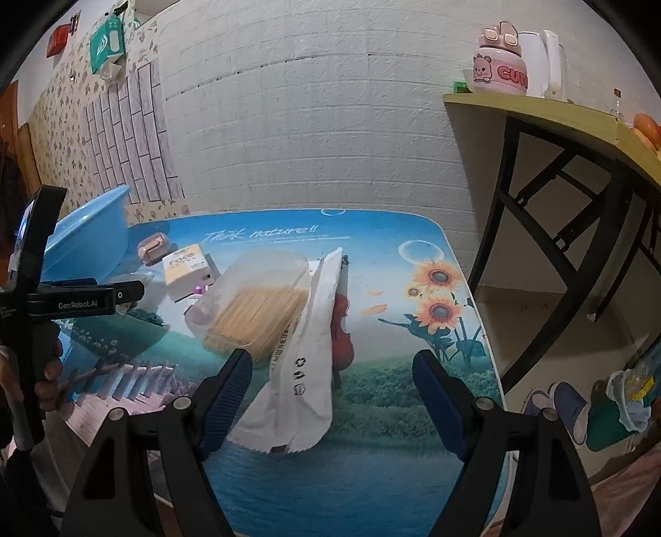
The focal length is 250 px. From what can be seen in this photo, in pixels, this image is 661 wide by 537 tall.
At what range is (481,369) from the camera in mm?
143

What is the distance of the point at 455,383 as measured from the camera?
0.076 m

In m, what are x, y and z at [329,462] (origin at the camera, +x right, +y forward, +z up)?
(-0.001, 0.107, -0.092)

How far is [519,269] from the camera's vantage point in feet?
2.584

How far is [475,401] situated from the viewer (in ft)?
0.214

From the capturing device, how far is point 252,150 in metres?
0.683

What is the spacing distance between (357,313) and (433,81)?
26.36 inches

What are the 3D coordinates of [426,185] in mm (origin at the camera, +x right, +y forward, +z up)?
(284, 676, 292)

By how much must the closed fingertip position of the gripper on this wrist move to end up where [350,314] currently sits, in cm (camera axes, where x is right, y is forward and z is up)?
(1.4, 6.2, 1.3)

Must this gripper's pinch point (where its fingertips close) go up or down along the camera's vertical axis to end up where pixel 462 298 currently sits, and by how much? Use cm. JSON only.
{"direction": "up", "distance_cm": 2.3}

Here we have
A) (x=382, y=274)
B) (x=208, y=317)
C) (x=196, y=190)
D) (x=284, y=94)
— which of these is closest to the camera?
(x=208, y=317)

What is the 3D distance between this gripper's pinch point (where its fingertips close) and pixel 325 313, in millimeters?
33

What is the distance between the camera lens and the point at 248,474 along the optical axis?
0.100 metres

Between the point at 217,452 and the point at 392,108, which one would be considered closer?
the point at 217,452

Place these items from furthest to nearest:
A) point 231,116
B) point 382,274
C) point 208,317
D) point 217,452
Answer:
point 231,116, point 382,274, point 208,317, point 217,452

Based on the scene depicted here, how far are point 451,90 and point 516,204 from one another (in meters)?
0.349

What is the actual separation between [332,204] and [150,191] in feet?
2.585

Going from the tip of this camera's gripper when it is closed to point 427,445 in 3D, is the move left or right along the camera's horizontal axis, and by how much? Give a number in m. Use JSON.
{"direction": "right", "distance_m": 0.051}

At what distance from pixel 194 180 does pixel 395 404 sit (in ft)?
3.120

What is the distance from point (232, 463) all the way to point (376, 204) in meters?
0.755

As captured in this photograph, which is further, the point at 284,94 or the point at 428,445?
the point at 284,94

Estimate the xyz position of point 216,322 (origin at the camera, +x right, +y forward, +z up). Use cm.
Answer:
(-8.9, 17.9, -3.0)

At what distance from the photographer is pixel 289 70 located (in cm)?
50.5

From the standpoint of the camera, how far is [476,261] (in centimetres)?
70.8

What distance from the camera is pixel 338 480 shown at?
99mm

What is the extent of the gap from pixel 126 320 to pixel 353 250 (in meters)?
0.249

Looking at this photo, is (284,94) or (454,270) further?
(284,94)
